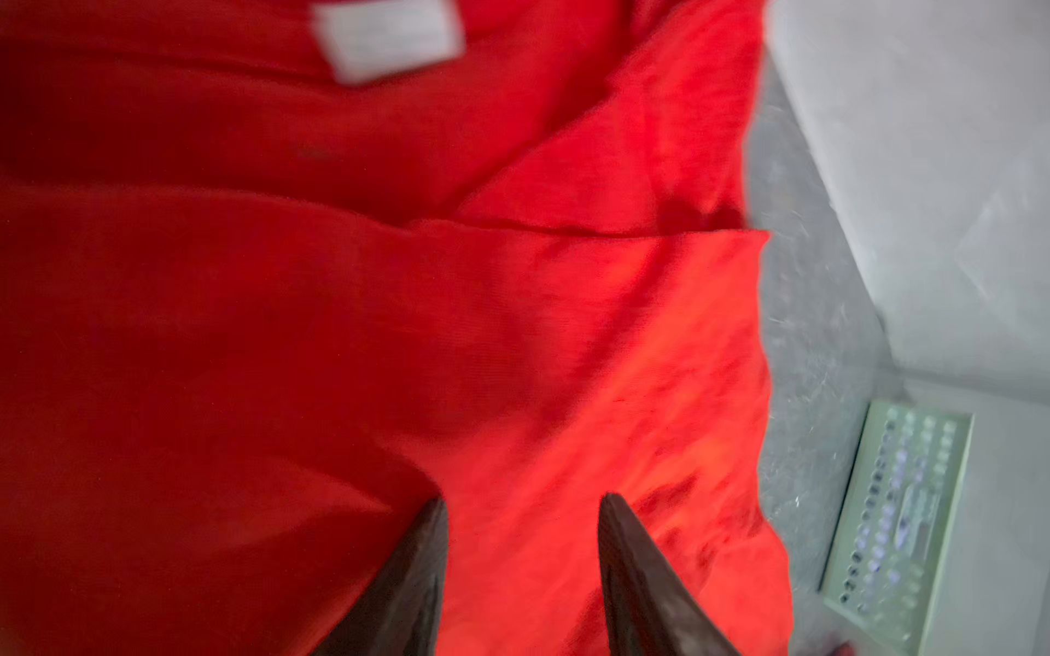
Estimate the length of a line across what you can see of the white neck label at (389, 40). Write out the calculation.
True span ≈ 3.0 cm
Edges: (320, 46), (463, 34)
Apparent span = sqrt((463 - 320)^2 + (46 - 34)^2) = 144 px
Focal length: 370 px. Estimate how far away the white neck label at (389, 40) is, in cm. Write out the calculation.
Depth = focal length * true span / apparent span = 370 * 3.0 / 144 = 7.7 cm
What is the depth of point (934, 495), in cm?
39.1
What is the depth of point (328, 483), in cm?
8.1
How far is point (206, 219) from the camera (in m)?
0.062
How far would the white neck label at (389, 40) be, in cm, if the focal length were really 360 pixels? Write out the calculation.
Depth = focal length * true span / apparent span = 360 * 3.0 / 144 = 7.5 cm
